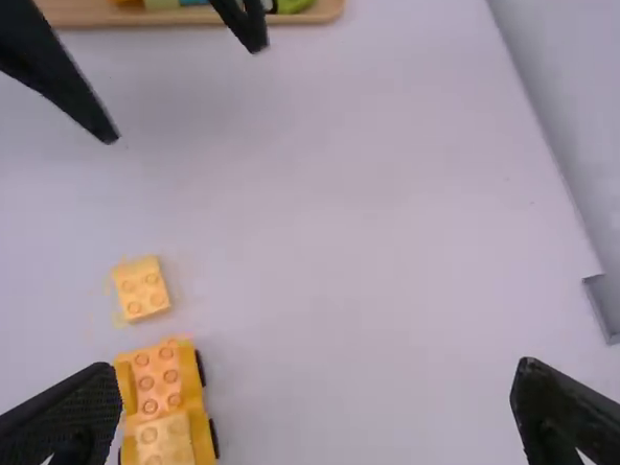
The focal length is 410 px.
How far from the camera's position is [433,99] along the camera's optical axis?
1.423 ft

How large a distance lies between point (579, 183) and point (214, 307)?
0.40 meters

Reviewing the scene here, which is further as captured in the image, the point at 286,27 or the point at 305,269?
the point at 286,27

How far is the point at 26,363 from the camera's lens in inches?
11.21

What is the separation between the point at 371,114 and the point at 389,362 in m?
0.24

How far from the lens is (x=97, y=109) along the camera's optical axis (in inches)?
6.39

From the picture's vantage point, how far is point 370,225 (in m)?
0.37

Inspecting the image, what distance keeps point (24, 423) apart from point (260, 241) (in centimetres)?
28.1

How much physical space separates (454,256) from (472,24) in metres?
0.30

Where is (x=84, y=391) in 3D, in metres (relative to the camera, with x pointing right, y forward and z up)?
(-0.045, 0.082, -0.032)

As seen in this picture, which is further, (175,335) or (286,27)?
(286,27)

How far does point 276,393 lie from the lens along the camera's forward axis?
31.0 centimetres

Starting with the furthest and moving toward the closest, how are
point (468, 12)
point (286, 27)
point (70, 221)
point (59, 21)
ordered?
point (468, 12)
point (286, 27)
point (59, 21)
point (70, 221)

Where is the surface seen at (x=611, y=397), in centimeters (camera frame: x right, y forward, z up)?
(27.2, 36.5, -14.9)

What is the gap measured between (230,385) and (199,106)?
0.24m

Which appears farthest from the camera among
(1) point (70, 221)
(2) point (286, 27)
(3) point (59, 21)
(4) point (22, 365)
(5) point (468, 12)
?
(5) point (468, 12)

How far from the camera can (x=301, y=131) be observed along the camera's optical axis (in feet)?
1.27

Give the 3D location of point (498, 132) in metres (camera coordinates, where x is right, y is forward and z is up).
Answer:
(0.202, 0.438, 0.108)

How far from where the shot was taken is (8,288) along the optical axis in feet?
0.98

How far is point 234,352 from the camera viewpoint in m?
0.31

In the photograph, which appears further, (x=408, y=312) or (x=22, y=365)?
(x=408, y=312)

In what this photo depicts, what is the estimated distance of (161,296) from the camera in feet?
0.99

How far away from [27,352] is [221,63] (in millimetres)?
294
